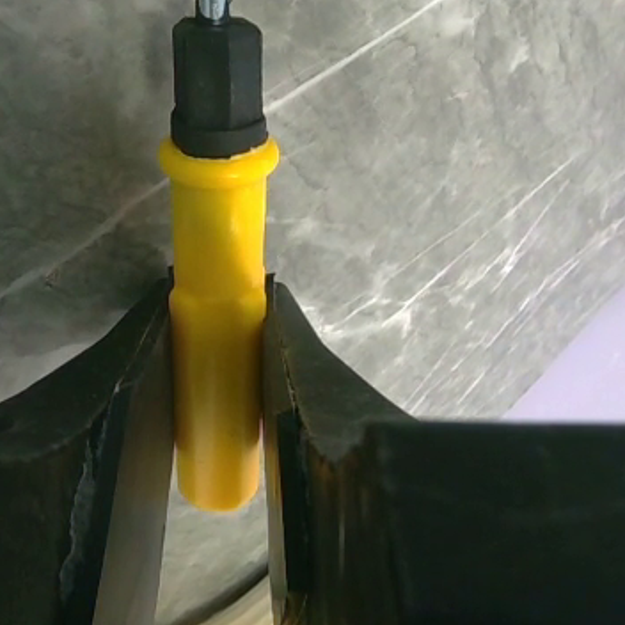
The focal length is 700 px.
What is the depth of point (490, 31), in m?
0.17
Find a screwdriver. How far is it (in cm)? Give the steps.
Pixel: (221, 153)
Opposite edges: (160, 150), (277, 150)
Span in the image = 277 − 160 = 117 px
Real span ≈ 1.8 cm
Distance = focal length × real span ÷ span in the image = 700 × 1.8 ÷ 117 = 10.8 cm
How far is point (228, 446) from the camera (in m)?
0.13
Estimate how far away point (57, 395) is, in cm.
8.8
